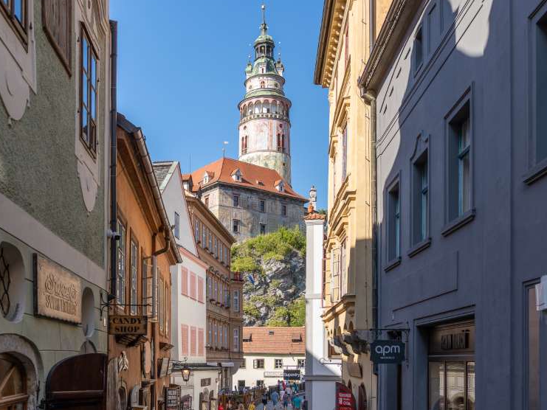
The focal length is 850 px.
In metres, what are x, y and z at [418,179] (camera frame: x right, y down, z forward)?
(2.25, -0.40, 13.40)

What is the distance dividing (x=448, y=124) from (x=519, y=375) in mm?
4041

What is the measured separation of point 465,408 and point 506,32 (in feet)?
15.2

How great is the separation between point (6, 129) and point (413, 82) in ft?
26.4

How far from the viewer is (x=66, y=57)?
986 centimetres

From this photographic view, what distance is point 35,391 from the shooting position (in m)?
8.18

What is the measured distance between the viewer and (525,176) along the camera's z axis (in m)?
7.84

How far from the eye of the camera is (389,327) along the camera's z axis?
48.9 ft

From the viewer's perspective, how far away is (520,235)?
8.19 metres

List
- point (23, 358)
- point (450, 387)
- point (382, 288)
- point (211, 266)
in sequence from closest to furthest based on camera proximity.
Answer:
point (23, 358) → point (450, 387) → point (382, 288) → point (211, 266)

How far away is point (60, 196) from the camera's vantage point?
953cm

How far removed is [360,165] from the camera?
1863cm

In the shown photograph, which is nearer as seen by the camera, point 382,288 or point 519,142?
point 519,142

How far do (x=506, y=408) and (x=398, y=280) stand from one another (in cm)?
643

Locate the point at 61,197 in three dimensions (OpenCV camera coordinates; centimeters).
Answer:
(-240, -8, 958)

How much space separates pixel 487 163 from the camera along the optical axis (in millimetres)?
9276

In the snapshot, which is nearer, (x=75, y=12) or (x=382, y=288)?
(x=75, y=12)

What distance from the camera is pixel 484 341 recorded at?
9.34 metres

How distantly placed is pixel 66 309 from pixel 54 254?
78 cm

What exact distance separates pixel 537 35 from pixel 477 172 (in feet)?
7.27

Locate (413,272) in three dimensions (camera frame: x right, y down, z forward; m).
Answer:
(2.20, 1.06, 13.51)

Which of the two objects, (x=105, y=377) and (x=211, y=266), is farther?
(x=211, y=266)

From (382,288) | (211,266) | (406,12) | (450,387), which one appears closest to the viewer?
(450,387)
